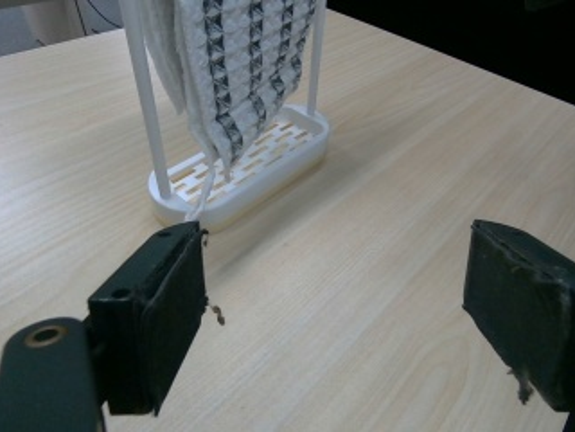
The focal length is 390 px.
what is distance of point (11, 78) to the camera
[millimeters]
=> 409 millimeters
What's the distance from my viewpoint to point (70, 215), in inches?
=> 11.1 inches
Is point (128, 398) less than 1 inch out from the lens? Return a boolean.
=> False
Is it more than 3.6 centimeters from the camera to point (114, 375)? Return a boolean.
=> True
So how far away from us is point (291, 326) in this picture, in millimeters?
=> 230 millimeters
